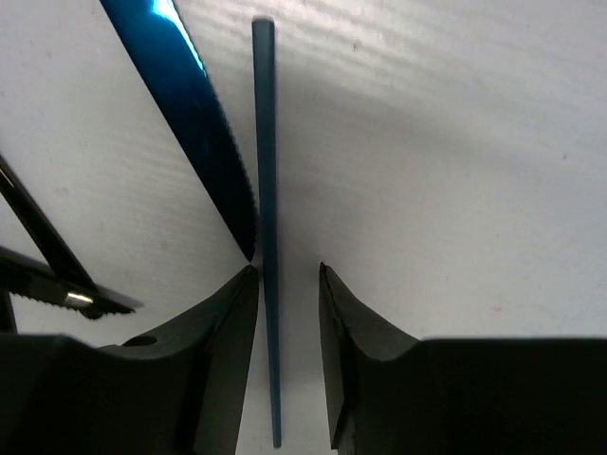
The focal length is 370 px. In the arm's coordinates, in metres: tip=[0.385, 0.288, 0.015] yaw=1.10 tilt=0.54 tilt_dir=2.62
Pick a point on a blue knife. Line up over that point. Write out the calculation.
Blue knife: pixel (150, 28)
Spot straight below the gripper: (288, 274)
Error right in the picture ~ -0.042 m
Error up in the picture ~ 0.086 m
Picture right, in the arm's axes = (cos(yaw), sin(yaw)) = (cos(1.10), sin(1.10)) = (0.454, 0.891)
Picture up, in the arm's axes = (-sin(yaw), cos(yaw)) = (-0.891, 0.454)
Move = error right * picture right + error up * picture up = -0.042 * (0.454, 0.891) + 0.086 * (-0.891, 0.454) = (-0.096, 0.002) m
Target = tip + move = (0.385, 0.288) + (-0.096, 0.002) = (0.289, 0.290) m
Distance to move = sqrt((-0.096)**2 + 0.002**2) = 0.096 m
Lined up before the move (within 0.02 m)? 0.096 >= 0.02, so no
